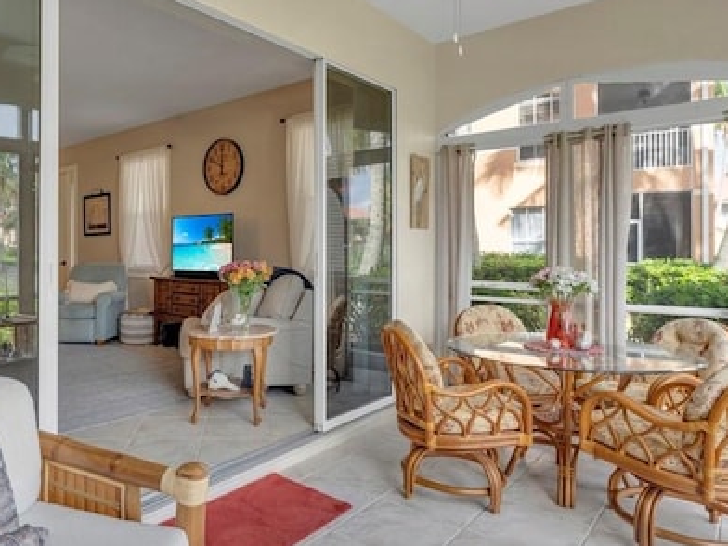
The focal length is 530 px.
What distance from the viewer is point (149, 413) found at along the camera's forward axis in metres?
3.87

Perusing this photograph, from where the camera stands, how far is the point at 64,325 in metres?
6.41

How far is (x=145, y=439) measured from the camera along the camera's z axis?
3.33 meters

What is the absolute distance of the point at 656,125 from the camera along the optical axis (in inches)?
163

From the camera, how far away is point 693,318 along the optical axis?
3.76 m

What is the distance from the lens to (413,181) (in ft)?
15.2

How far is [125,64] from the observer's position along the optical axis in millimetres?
4646

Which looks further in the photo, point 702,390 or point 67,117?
point 67,117

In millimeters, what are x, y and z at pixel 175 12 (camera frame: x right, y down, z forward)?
(-1001, -1384, 2625)

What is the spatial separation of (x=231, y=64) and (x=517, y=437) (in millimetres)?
3970

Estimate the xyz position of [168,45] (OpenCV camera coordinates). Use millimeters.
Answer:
(-1697, -1967, 4284)

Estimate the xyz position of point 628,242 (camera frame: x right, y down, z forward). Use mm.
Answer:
(1888, -239, 4279)

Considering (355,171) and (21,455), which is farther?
(355,171)

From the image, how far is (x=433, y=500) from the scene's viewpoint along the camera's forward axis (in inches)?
116

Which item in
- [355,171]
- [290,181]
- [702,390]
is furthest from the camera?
[290,181]

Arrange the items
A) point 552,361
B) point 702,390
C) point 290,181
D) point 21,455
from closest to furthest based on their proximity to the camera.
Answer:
point 21,455 < point 702,390 < point 552,361 < point 290,181

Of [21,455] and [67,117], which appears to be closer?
[21,455]

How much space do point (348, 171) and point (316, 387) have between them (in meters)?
1.58

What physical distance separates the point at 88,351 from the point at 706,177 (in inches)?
243

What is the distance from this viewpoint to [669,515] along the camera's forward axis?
9.83ft

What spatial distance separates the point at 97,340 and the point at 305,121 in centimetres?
390

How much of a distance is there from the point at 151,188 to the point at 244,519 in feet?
18.0

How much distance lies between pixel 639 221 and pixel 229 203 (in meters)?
4.14
